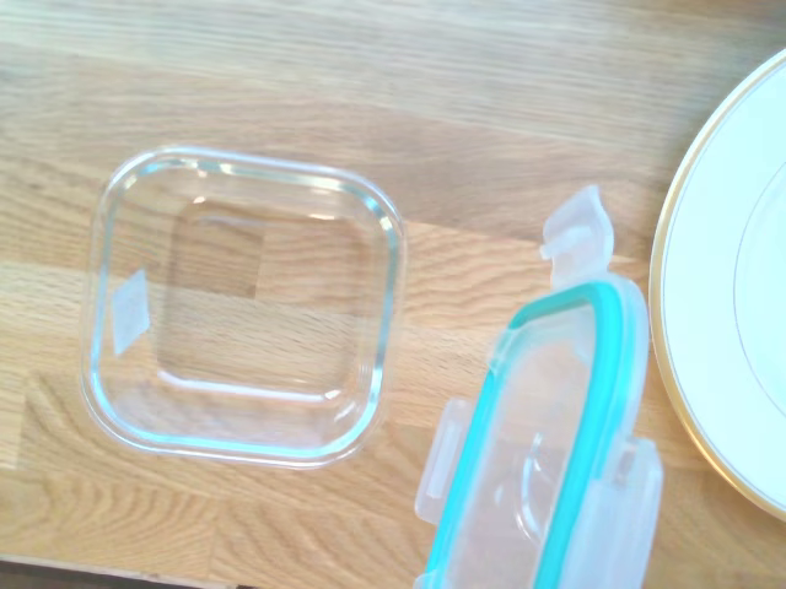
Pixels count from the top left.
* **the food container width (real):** 6 inches.
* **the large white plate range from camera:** 14 inches.
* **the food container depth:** 14 inches.
